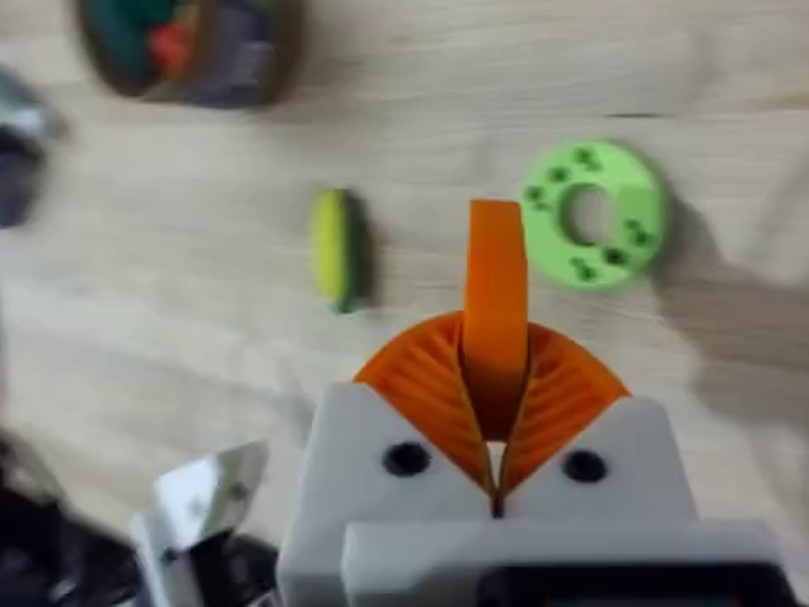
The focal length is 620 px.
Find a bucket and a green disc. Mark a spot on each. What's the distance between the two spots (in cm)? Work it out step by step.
Bucket: pixel (228, 66), depth ≈ 43.7 cm
Green disc: pixel (599, 166), depth ≈ 36.0 cm
Offset in the image plane ≈ 26.3 cm
Depth offset = 43.7 - 36.0 = 7.7 cm
Total distance = sqrt(offset in the image plane^2 + depth offset^2) = sqrt(26.3^2 + 7.7^2) = 27.4 cm
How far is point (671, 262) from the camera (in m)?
0.360
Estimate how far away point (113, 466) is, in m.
0.664
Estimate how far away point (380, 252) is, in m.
0.459
